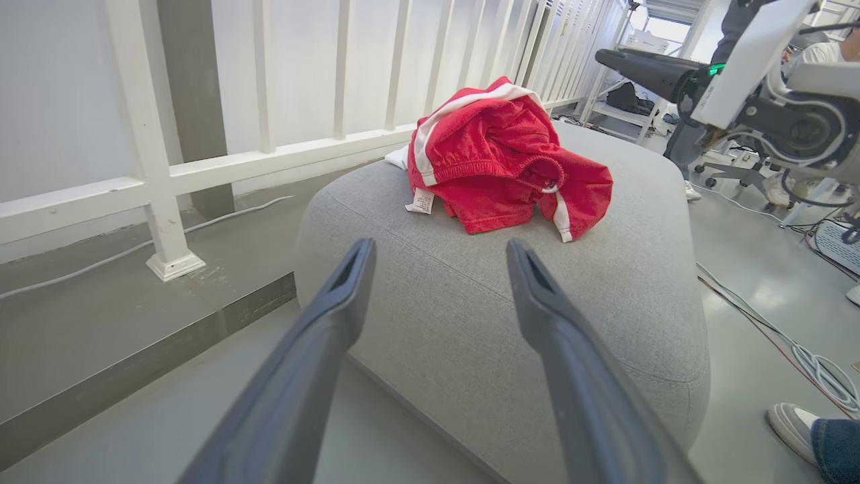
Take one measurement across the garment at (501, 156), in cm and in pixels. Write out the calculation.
Real span ~ 22.7 cm
Edge pixels: (409, 148), (601, 165)
Span in pixels = sqrt((601 - 409)**2 + (165 - 148)**2) = 193 px
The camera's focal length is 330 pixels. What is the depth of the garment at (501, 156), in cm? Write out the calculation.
Depth = focal length * real span / span in pixels = 330 * 22.7 / 193 = 38.8 cm
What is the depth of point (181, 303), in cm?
53.3
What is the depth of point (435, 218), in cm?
40.9
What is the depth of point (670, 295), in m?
0.364
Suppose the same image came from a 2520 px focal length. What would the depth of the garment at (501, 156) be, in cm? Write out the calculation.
Depth = focal length * real span / span in pixels = 2520 * 22.7 / 193 = 296.4 cm
